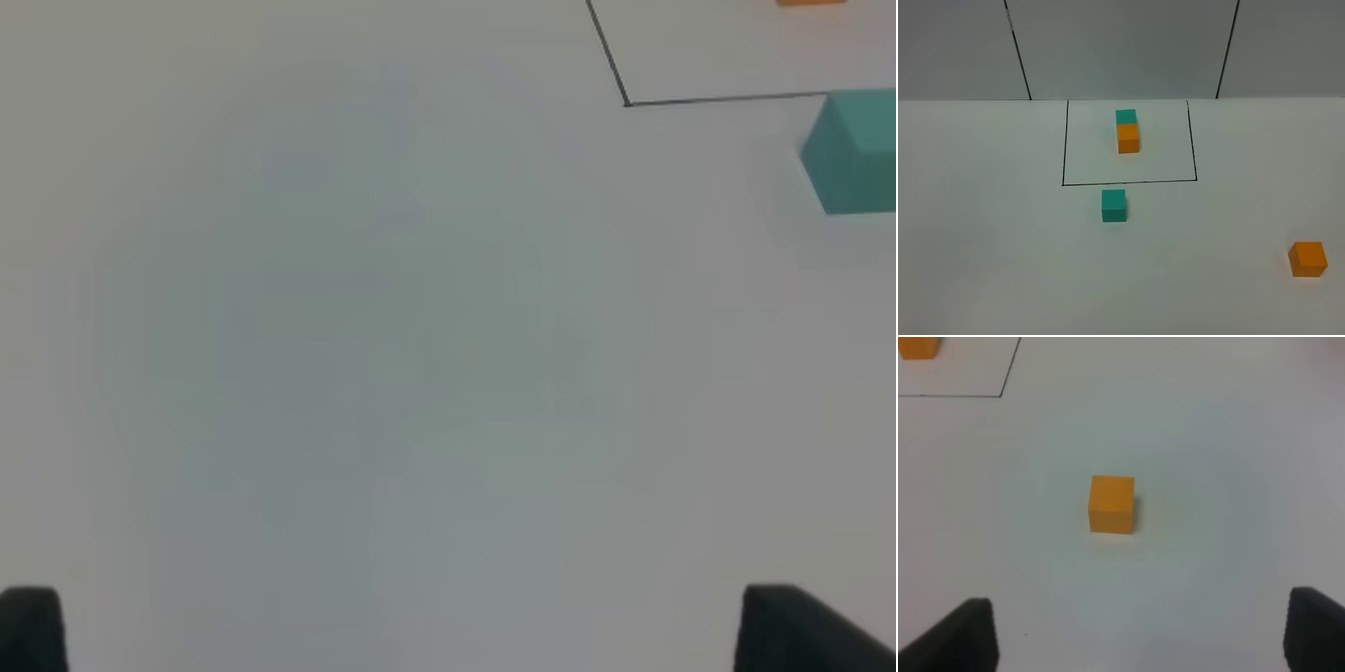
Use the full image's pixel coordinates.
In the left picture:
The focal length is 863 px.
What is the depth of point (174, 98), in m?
0.481
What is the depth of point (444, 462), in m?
0.355
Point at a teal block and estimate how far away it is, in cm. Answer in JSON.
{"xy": [869, 147], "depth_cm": 41.1}
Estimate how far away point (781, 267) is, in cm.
41.4
